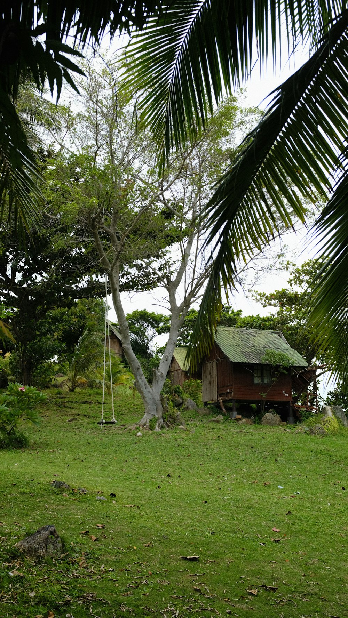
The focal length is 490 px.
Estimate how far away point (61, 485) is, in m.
6.65
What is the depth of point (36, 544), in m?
4.21
